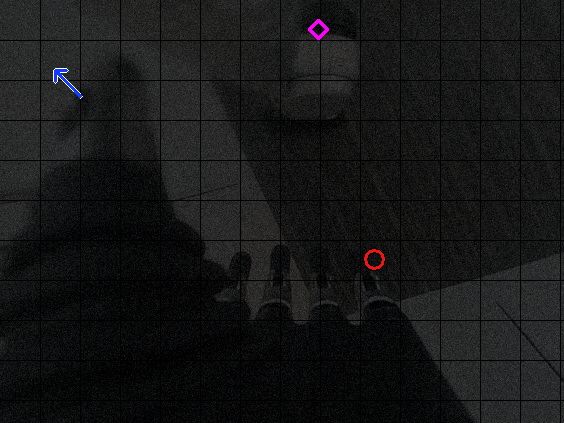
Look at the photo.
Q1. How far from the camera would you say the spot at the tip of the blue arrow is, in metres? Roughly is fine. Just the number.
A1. 0.31

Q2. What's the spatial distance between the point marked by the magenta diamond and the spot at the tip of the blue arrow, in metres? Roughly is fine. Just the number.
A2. 0.29

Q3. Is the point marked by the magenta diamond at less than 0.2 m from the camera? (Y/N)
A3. N

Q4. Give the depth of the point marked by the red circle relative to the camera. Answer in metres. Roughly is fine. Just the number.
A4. 0.66

